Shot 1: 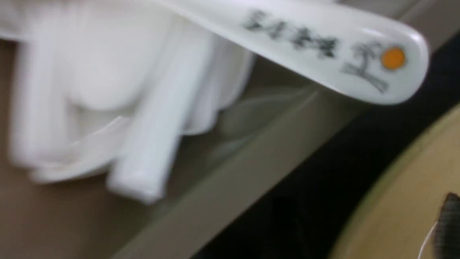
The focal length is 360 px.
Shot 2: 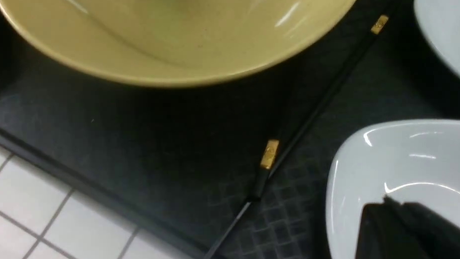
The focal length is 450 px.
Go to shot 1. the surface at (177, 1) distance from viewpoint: 10.6 centimeters
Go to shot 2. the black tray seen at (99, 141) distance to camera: 29.3 centimeters
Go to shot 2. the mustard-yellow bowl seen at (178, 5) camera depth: 32.8 centimeters
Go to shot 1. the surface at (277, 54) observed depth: 9.6 centimeters
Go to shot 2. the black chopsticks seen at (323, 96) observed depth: 30.5 centimeters
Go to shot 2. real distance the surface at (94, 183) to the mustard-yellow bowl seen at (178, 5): 14.0 centimeters
